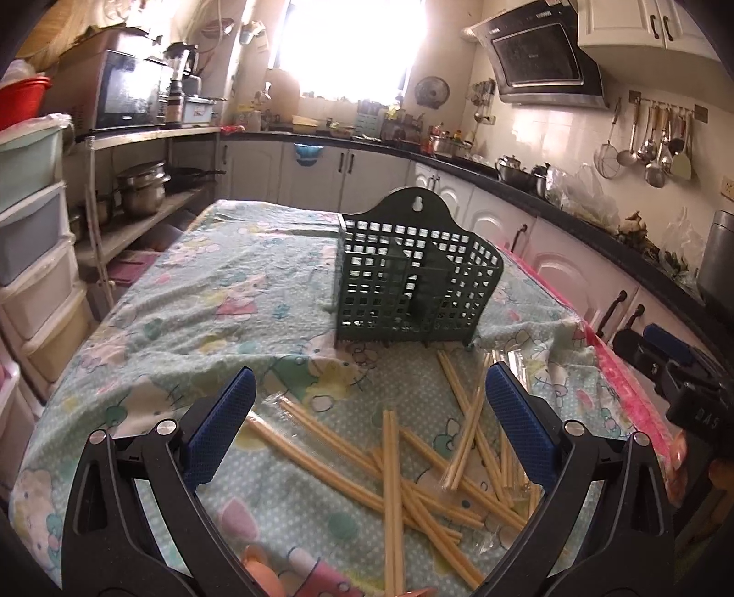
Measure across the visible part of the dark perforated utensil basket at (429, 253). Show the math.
True size ≈ 17.5 cm
Edge pixels: (416, 340), (421, 188)
Size in pixels = √((421 - 416)² + (340 - 188)²) = 152 px
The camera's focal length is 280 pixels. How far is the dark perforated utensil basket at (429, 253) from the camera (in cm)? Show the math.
Depth = focal length · true size / size in pixels = 280 · 17.5 / 152 = 32.2 cm
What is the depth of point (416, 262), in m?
0.35
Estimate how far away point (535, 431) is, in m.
0.07
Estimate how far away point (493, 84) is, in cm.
154.6
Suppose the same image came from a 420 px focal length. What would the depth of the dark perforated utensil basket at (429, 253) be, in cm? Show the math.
Depth = focal length · true size / size in pixels = 420 · 17.5 / 152 = 48.4 cm
